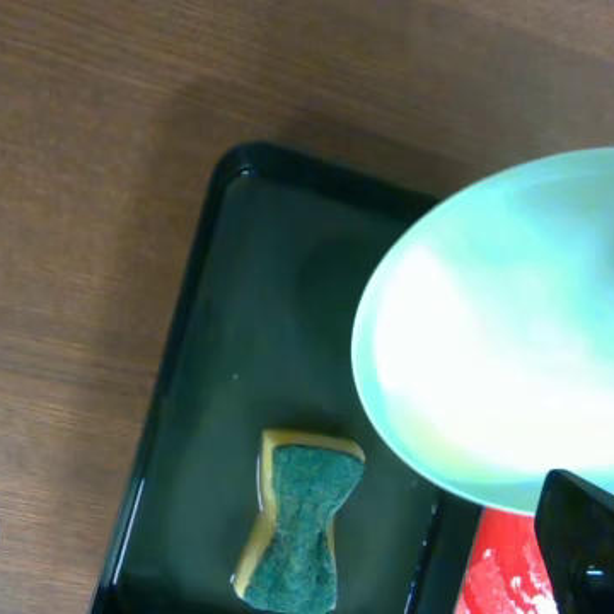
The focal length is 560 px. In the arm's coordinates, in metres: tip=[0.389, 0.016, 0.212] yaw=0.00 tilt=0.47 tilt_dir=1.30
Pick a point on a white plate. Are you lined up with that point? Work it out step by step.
White plate: pixel (584, 316)
Going straight down, the gripper lands at: (215, 368)
Gap right in the image: about 0.151 m
Gap up in the image: about 0.031 m
Image right, in the arm's axes = (cos(yaw), sin(yaw)) = (cos(0.00), sin(0.00)) = (1.000, 0.000)
Image up, in the arm's axes = (-sin(yaw), cos(yaw)) = (0.000, 1.000)
Move = gap right * image right + gap up * image up = 0.151 * (1.000, 0.000) + 0.031 * (0.000, 1.000) = (0.151, 0.031) m
Target = tip + move = (0.389, 0.016) + (0.151, 0.031) = (0.540, 0.047) m
Distance to move = sqrt(0.151^2 + 0.031^2) = 0.154 m
Lined up (within 0.02 m)? 0.154 >= 0.02, so no
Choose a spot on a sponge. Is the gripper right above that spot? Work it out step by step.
Sponge: pixel (311, 463)
Going straight down, the gripper lands at: (215, 368)
Gap right in the image: about 0.049 m
Gap up in the image: about -0.048 m
Image right, in the arm's axes = (cos(yaw), sin(yaw)) = (cos(0.00), sin(0.00)) = (1.000, 0.000)
Image up, in the arm's axes = (-sin(yaw), cos(yaw)) = (0.000, 1.000)
Move = gap right * image right + gap up * image up = 0.049 * (1.000, 0.000) + (-0.048) * (0.000, 1.000) = (0.049, -0.048) m
Target = tip + move = (0.389, 0.016) + (0.049, -0.048) = (0.438, -0.032) m
Distance to move = sqrt(0.049^2 + (-0.048)^2) = 0.069 m
Lined up (within 0.02 m)? 0.069 >= 0.02, so no
